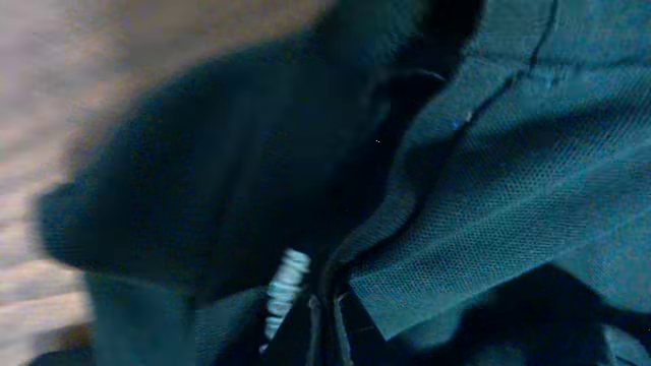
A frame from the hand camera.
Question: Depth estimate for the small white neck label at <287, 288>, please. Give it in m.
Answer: 0.105 m.

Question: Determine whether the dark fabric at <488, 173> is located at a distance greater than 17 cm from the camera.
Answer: No.

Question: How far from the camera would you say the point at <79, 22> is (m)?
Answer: 0.095 m.

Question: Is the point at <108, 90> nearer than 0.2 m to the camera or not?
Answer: Yes.

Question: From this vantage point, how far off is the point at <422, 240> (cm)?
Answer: 10.4 cm.

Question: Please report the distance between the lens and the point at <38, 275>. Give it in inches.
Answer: 4.8 in.

